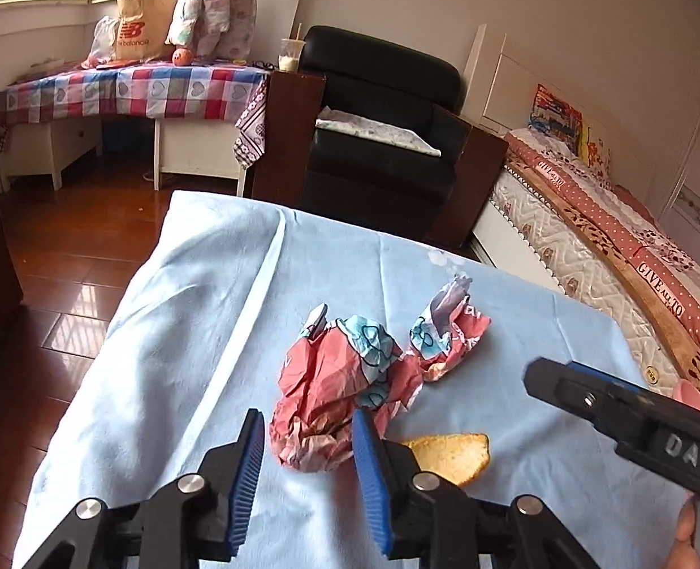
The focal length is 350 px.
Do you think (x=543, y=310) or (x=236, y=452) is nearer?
(x=236, y=452)

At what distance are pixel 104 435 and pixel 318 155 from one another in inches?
46.01

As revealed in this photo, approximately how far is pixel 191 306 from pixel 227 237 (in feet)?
0.23

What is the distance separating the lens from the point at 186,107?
1.04m

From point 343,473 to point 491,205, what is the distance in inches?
55.39

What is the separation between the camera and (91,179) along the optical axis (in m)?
1.23

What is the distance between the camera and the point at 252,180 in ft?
4.36

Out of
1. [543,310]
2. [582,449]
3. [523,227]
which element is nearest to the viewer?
[582,449]

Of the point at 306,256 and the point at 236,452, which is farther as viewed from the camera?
the point at 306,256

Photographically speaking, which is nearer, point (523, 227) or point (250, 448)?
point (250, 448)

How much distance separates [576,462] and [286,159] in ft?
3.98

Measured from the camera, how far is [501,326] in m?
0.29

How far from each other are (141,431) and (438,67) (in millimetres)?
1907

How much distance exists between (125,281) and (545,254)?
1.29 m

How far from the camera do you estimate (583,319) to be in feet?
1.14

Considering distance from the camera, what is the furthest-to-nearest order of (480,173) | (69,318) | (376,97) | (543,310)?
(376,97), (480,173), (69,318), (543,310)

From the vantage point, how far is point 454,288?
9.46 inches

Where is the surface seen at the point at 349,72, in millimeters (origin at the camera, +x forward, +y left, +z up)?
(1439, -27, 1013)

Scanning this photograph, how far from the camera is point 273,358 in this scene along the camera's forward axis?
192mm

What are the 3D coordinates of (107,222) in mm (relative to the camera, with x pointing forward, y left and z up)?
(1024, 858, 255)

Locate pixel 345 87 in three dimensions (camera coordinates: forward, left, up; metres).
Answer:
(1.440, -0.002, 0.921)

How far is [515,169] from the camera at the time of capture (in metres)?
1.21

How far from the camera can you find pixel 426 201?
1332 millimetres
